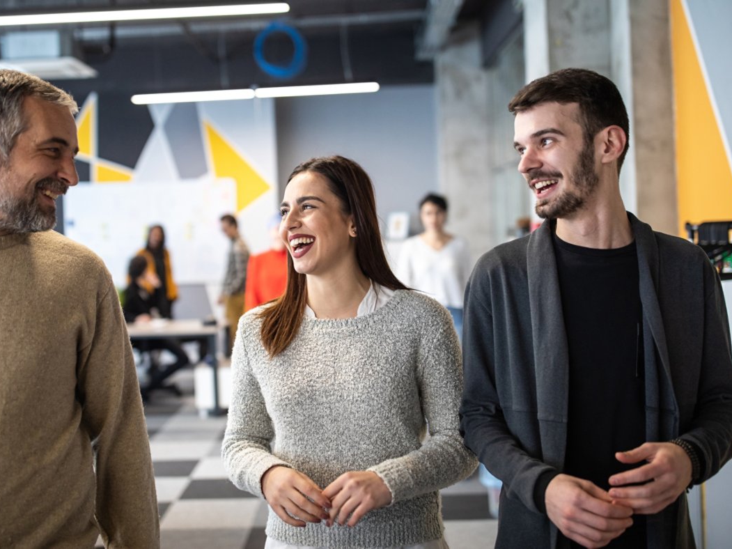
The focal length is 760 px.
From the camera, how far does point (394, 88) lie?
403 inches

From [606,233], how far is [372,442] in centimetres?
64

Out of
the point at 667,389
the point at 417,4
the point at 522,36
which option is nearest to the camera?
the point at 667,389

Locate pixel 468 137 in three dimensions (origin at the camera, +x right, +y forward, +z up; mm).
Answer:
(1278, 9574, 1716)

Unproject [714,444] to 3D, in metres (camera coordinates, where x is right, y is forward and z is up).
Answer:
(0.62, 1.38, -0.30)

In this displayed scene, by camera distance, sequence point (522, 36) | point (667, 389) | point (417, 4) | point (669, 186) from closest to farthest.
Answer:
point (667, 389)
point (669, 186)
point (522, 36)
point (417, 4)

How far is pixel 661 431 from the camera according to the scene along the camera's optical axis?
4.66 ft

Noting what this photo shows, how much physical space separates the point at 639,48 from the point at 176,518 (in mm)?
3497

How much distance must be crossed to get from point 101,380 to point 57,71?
745 centimetres

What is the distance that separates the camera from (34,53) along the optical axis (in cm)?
755

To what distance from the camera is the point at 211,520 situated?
13.3 ft

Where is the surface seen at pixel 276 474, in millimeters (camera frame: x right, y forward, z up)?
(-184, 1539, -409)

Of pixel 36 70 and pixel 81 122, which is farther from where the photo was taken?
pixel 81 122

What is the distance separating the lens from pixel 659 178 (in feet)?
12.9

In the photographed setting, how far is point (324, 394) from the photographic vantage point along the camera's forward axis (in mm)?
1634

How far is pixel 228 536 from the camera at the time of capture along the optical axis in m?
3.78

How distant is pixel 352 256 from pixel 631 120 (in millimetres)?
2619

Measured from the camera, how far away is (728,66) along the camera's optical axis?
302 cm

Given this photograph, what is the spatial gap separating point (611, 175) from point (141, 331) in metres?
5.85

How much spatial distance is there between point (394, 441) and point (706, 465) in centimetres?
60

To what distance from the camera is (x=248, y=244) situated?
10.2 metres

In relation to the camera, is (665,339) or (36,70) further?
(36,70)

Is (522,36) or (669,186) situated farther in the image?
(522,36)
